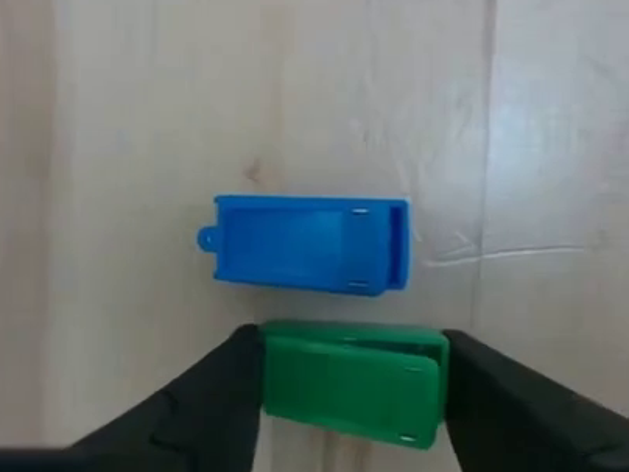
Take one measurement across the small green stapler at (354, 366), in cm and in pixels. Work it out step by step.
Actual size ≈ 2.1 cm
Edges: (349, 435), (357, 325)
Size in the image = √((357 - 349)² + (435 - 325)²) = 110 px
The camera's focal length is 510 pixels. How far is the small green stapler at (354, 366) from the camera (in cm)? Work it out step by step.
Distance = focal length · actual size / size in the image = 510 · 2.1 / 110 = 9.7 cm
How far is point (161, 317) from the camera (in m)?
0.113
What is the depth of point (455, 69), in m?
0.105
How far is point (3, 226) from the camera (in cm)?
11.3
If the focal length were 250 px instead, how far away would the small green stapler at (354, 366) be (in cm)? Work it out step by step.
Distance = focal length · actual size / size in the image = 250 · 2.1 / 110 = 4.8 cm
